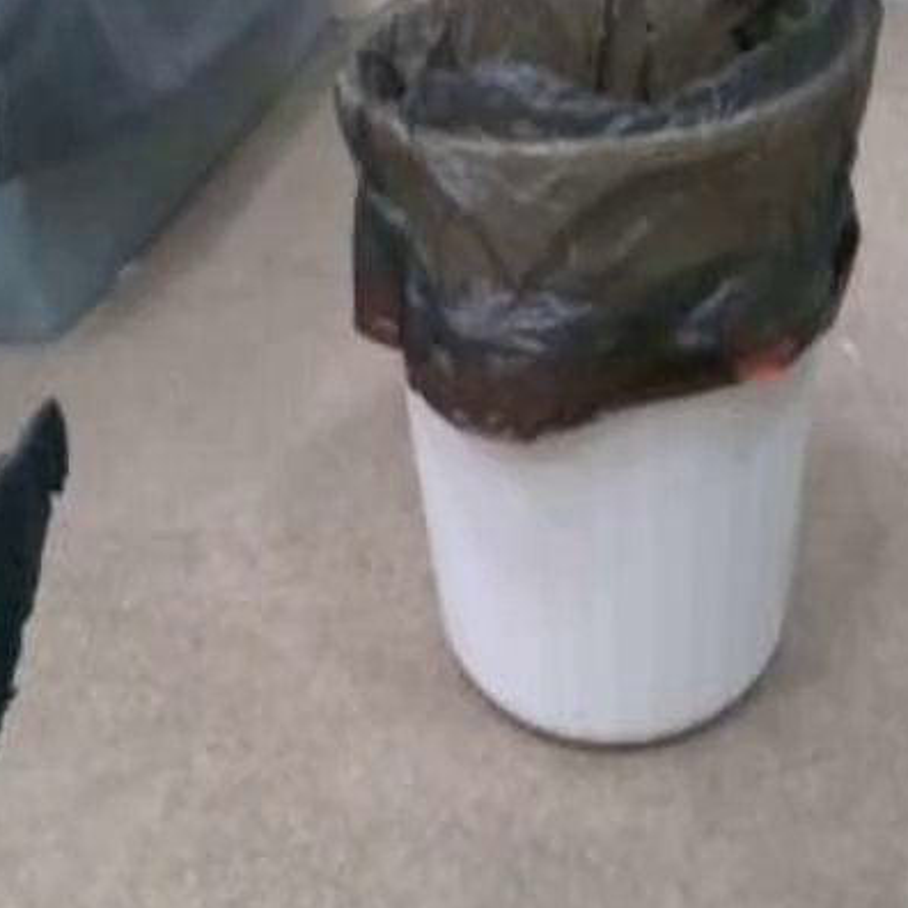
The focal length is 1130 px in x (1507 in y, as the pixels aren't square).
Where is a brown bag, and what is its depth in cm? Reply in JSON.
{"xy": [599, 138], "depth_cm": 44.6}
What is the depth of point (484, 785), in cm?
57.2
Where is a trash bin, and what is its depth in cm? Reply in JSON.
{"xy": [606, 235], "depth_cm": 45.4}
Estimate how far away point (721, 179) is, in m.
0.452
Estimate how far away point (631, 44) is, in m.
0.656
